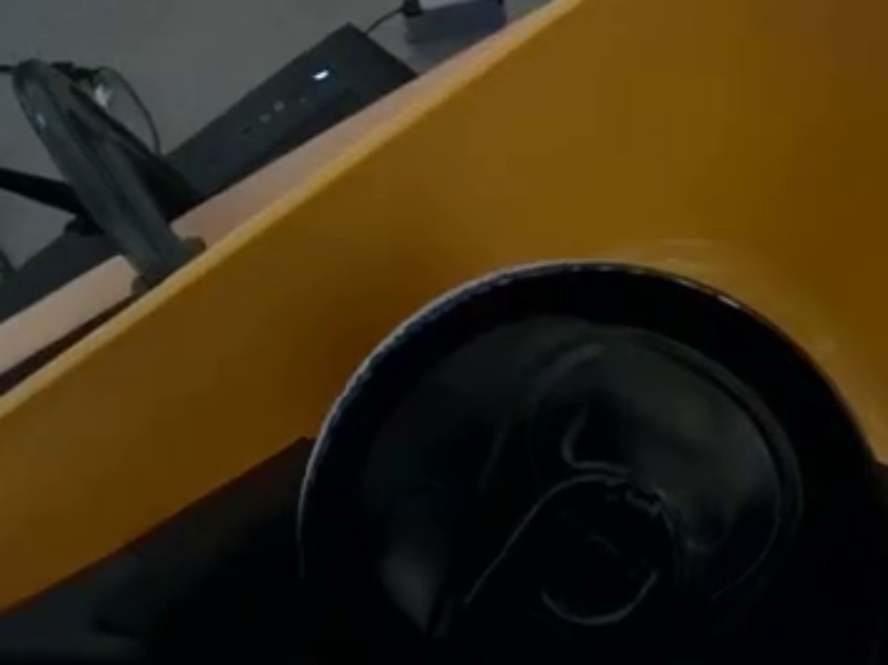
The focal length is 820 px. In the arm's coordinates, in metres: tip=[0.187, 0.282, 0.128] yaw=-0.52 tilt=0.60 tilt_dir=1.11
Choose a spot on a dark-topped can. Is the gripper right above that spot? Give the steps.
Dark-topped can: at (590, 533)
Spot straight below the gripper: (547, 475)
Offset right in the picture: about 0.004 m
Offset up in the picture: about -0.008 m
Picture right, in the arm's axes = (cos(yaw), sin(yaw)) = (cos(-0.52), sin(-0.52)) = (0.868, -0.497)
Picture up, in the arm's axes = (-sin(yaw), cos(yaw)) = (0.497, 0.868)
Move = offset right * picture right + offset up * picture up = 0.004 * (0.868, -0.497) + (-0.008) * (0.497, 0.868) = (-0.001, -0.009) m
Goal = tip + move = (0.187, 0.282) + (-0.001, -0.009) = (0.186, 0.273) m
Distance to move = sqrt((-0.001)^2 + (-0.009)^2) = 0.009 m
Lined up (within 0.02 m)? 0.009 < 0.02, so yes
